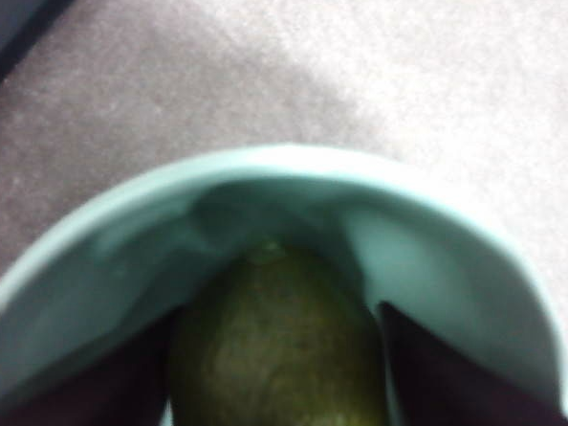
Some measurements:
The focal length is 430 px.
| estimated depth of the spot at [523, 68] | 14 centimetres |
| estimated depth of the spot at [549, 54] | 14 centimetres |
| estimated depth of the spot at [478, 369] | 8 centimetres |
